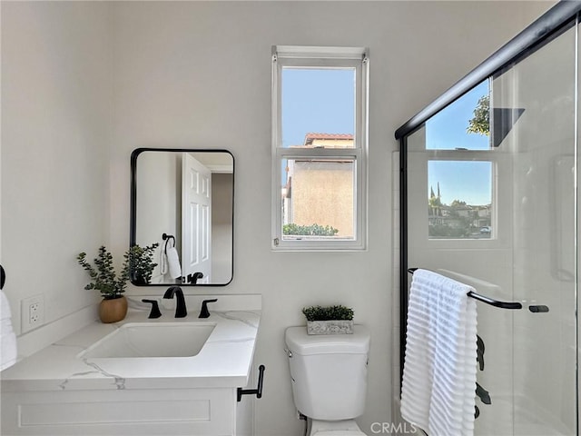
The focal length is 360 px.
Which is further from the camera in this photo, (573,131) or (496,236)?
(496,236)

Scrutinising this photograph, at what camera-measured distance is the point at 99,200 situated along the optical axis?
1.68m

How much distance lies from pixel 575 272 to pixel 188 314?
1.48 metres

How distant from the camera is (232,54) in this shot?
5.84ft

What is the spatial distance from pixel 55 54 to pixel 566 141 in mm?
1738

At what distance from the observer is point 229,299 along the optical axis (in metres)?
1.75

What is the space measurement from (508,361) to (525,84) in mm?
932

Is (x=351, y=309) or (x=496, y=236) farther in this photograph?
(x=351, y=309)

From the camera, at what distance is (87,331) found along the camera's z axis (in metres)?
1.47

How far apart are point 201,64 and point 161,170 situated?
0.56 m

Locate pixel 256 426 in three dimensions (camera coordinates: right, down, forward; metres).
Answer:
(-0.17, 1.03, 1.78)

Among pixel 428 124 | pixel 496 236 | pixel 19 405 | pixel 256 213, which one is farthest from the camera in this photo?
pixel 256 213

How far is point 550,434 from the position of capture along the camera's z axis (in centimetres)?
123

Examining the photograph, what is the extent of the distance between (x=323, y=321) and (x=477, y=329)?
68cm

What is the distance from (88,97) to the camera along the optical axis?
156cm

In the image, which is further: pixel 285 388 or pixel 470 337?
pixel 285 388

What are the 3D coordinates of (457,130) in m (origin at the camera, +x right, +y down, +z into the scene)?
(0.62, -0.33, 1.35)

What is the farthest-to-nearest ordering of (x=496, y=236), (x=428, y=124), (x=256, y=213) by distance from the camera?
(x=256, y=213), (x=428, y=124), (x=496, y=236)

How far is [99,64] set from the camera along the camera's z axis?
5.39 ft

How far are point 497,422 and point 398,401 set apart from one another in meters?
0.54

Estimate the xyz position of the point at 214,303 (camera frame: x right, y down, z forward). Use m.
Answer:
(-0.37, 0.41, 1.75)

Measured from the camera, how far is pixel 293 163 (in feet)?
6.10

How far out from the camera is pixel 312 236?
184 cm
